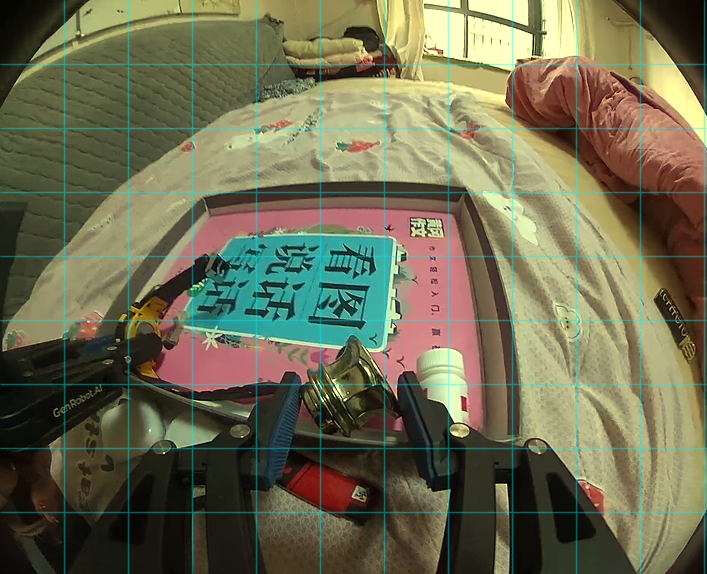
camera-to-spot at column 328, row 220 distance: 25.8 centimetres
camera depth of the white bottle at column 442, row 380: 11.9 centimetres
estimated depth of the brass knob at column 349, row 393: 11.1 centimetres
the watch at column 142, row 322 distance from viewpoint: 15.4 centimetres
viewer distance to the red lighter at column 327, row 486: 12.1 centimetres
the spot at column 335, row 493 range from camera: 11.8 centimetres
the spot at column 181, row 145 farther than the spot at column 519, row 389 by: 43.9 centimetres
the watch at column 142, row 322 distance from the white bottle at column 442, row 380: 19.8 centimetres
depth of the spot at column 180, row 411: 15.4 centimetres
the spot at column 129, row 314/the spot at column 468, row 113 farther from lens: the spot at column 468, row 113
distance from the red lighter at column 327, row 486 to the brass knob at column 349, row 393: 6.0 centimetres
